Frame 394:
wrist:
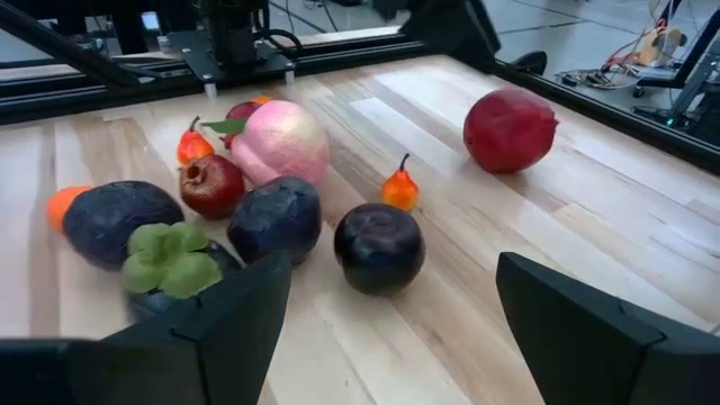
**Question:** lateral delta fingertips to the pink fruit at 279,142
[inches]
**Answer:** Looks like 2.8 inches left.

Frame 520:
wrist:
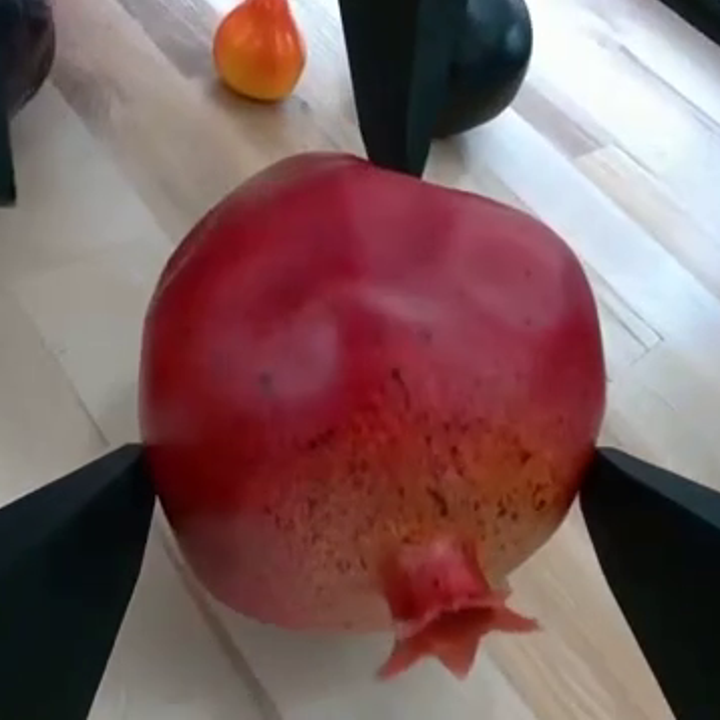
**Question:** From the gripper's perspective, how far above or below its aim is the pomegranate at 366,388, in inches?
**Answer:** 1.0 inches up relative to the gripper axis.

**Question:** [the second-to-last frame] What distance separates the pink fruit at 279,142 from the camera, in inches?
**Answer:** Roughly 10.8 inches.

